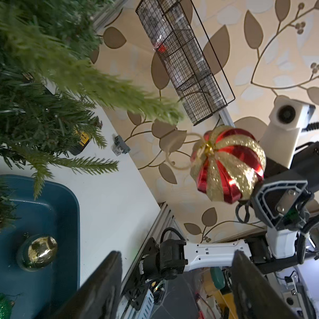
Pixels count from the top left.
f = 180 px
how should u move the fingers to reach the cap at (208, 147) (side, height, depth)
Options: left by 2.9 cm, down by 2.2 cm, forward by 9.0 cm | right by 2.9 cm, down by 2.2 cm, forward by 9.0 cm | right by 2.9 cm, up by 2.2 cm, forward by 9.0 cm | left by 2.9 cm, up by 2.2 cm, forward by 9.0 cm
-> right by 2.9 cm, up by 2.2 cm, forward by 9.0 cm
